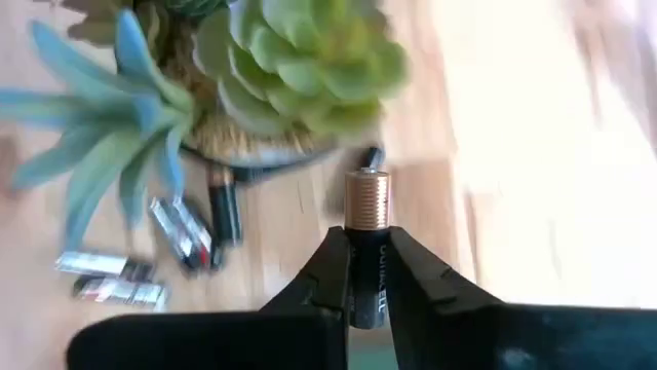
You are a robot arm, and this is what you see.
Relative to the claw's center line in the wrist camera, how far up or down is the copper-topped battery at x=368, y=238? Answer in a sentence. On the wrist cam picture, the copper-topped battery at x=368, y=238 is away from where the fingers aim, vertically, by 0.009 m up.
